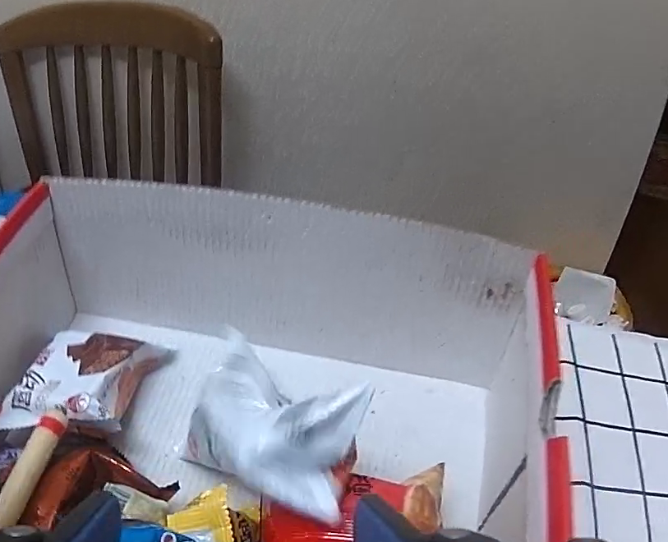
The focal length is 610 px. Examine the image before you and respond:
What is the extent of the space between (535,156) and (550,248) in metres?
0.22

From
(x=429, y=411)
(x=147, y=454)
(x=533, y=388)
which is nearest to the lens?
(x=533, y=388)

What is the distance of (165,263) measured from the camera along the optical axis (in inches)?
13.60

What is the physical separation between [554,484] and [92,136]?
1058 mm

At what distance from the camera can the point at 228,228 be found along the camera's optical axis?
325mm

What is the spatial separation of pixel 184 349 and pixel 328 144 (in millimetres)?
782

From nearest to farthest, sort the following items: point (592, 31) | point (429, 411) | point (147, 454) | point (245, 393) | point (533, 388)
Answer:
point (533, 388)
point (245, 393)
point (147, 454)
point (429, 411)
point (592, 31)

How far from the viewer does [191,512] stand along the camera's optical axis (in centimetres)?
24.2

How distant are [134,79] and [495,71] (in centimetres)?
60.8

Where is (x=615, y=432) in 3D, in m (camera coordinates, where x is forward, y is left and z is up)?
(0.352, -0.183, -0.095)

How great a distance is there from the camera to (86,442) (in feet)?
0.85

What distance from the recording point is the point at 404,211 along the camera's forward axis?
1174 mm

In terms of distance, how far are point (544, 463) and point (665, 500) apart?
0.561ft

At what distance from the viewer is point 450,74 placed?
99.6cm

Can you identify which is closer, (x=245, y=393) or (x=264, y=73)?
(x=245, y=393)

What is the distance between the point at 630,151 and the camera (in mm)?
1053

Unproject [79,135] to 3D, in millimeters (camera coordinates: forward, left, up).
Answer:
(1059, 464, 267)

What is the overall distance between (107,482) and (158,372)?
10.7 centimetres

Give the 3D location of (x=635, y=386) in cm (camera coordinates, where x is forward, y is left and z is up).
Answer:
(38.4, -21.2, -7.1)

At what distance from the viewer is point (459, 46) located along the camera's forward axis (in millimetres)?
964

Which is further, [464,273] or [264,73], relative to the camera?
[264,73]

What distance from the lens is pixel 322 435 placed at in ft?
0.76
